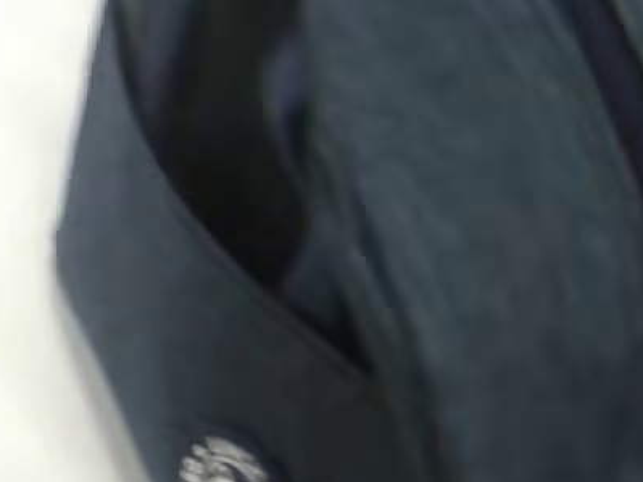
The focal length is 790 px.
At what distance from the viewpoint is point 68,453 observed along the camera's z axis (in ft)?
0.737

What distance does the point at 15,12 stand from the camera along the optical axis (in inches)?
12.41

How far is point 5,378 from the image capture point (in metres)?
0.235

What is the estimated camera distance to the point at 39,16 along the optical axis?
1.034ft

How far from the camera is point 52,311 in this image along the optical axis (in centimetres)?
24.9

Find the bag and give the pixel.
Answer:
(440, 218)

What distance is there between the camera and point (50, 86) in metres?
0.298

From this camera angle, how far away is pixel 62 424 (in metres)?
0.229
